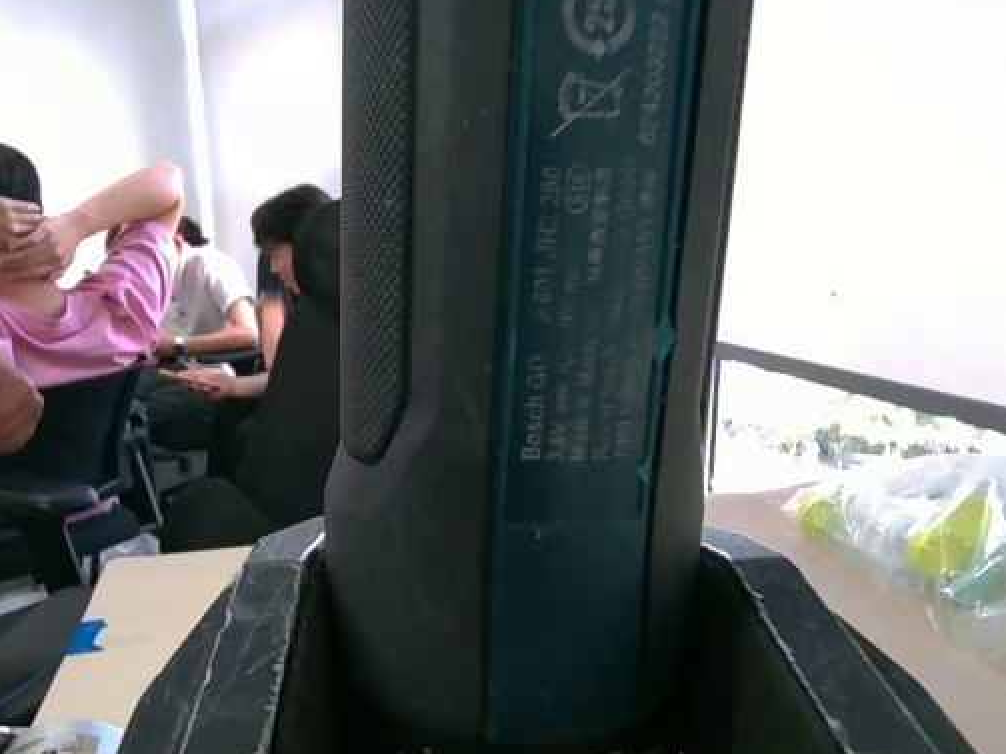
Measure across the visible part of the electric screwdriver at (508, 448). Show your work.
True size ≈ 3.1 cm
Edges: (342, 442), (700, 455)
Size in pixels = √((700 - 342)² + (455 - 442)²) = 358 px
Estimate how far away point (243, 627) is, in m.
0.066
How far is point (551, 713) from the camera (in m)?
0.069
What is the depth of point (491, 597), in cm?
6.6
